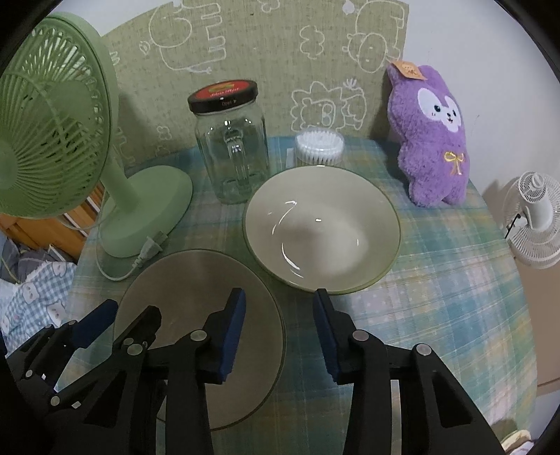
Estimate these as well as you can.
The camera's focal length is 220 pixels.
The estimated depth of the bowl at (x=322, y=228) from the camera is 0.20m.
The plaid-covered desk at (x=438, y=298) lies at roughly 0.18m from the camera.
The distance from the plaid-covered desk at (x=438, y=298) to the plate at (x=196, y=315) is 0.24m.
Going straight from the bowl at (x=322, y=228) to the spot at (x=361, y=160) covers 0.18m.
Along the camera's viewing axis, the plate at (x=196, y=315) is 0.16m out.
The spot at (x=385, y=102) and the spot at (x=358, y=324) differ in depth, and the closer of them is the spot at (x=358, y=324).
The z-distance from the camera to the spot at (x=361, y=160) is 0.30m.
